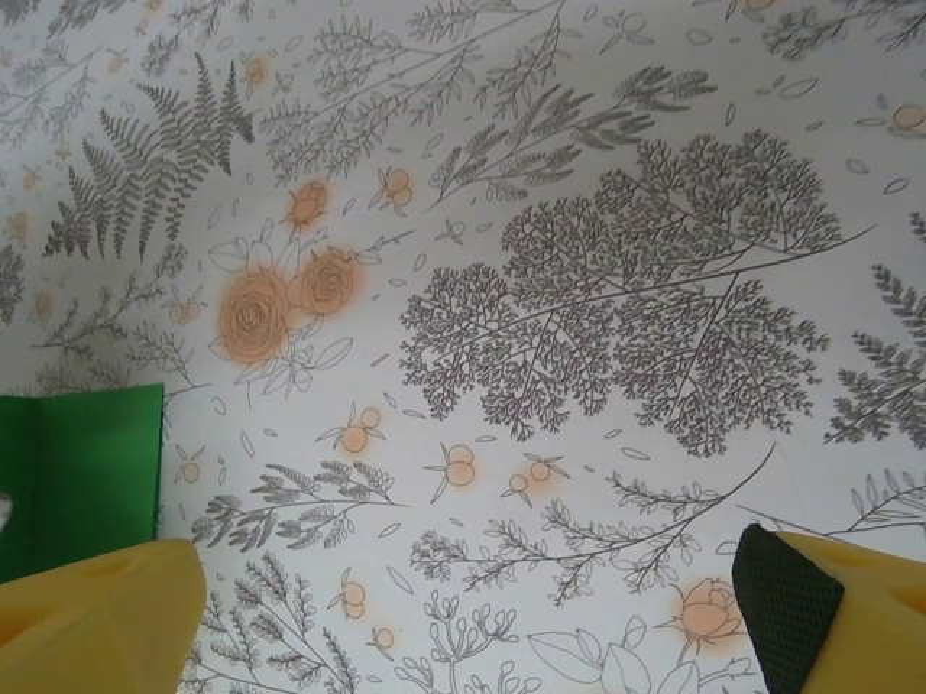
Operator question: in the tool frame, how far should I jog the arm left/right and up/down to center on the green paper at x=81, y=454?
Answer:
The gripper should go 19.8 cm to the left and 10.0 cm down.
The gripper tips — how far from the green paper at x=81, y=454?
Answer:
Estimated at 27.9 cm.
